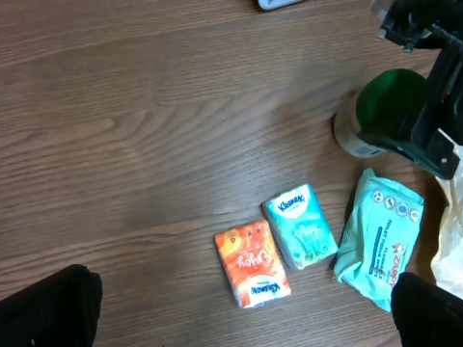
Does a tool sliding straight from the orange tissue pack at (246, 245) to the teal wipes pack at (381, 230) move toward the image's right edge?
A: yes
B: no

A

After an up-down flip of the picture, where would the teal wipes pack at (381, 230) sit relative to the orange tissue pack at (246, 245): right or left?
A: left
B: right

B

